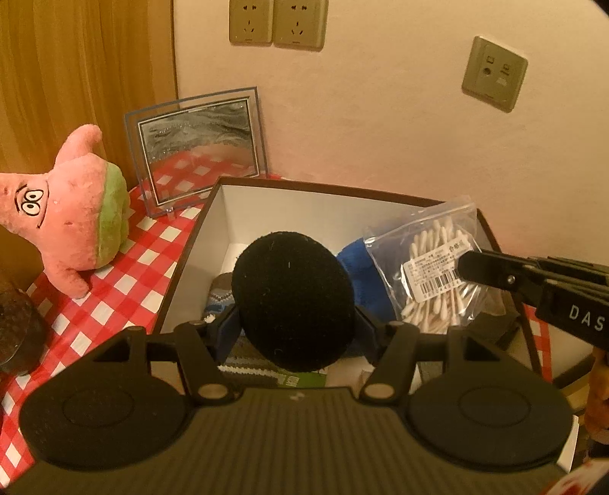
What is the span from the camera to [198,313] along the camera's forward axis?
0.284m

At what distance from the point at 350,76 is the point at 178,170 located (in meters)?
0.302

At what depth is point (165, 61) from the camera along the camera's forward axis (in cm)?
42.4

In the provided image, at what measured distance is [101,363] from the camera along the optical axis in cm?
6.0

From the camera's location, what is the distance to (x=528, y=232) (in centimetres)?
37.5

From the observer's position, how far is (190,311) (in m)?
0.262

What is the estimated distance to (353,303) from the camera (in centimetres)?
13.9

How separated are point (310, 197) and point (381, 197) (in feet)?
0.280

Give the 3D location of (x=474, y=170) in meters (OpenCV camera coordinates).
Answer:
(0.277, -0.112, 0.368)

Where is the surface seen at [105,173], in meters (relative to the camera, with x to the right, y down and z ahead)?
(-0.255, -0.091, 0.309)

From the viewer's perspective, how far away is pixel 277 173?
543 mm

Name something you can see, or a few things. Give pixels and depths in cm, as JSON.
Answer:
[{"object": "desk", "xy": [126, 274], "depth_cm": 34.8}, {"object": "open box", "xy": [190, 263], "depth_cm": 25.6}, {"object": "round black sponge ball", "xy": [293, 301], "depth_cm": 13.7}, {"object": "blue cloth", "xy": [362, 270], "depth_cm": 30.8}, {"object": "pink star toy", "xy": [65, 213], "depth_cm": 25.5}]

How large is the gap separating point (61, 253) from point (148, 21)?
16.20 inches

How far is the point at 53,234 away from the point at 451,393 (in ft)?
1.282

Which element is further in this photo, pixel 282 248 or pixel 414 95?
pixel 414 95

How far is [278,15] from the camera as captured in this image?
1.086 feet

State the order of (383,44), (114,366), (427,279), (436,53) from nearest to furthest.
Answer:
(114,366), (427,279), (436,53), (383,44)

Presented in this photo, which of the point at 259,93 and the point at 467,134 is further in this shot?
the point at 259,93
